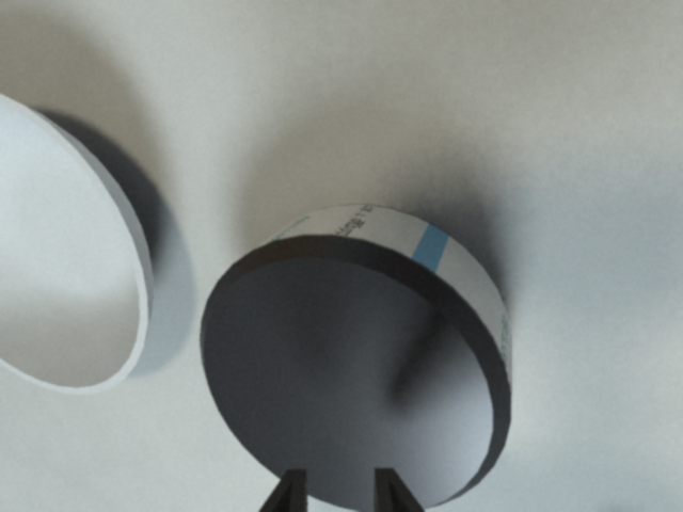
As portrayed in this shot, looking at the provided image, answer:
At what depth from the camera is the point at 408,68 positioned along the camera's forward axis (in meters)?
0.113

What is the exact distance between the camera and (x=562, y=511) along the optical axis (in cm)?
14.7

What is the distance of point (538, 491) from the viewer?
147mm

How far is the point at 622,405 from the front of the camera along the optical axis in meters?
0.127

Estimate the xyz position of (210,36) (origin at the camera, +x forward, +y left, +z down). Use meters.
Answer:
(0.127, 0.037, -0.062)

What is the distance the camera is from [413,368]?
0.104 metres

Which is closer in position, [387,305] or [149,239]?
[387,305]

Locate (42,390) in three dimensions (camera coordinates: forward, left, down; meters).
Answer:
(0.223, 0.147, 0.066)

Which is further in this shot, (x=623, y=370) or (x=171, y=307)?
(x=171, y=307)

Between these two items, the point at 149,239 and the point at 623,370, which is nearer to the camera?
the point at 623,370

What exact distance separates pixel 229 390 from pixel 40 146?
108mm

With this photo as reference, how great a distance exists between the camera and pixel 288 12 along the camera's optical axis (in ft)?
0.387

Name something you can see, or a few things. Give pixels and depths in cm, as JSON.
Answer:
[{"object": "bowl", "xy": [66, 261], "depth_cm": 17.6}, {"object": "can", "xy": [362, 355], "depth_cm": 10.7}]

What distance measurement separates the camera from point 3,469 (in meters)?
0.267

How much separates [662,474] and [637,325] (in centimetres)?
4.9

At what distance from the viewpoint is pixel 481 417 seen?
0.336 ft

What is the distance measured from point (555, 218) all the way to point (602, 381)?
5.0cm

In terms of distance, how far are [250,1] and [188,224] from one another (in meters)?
0.072
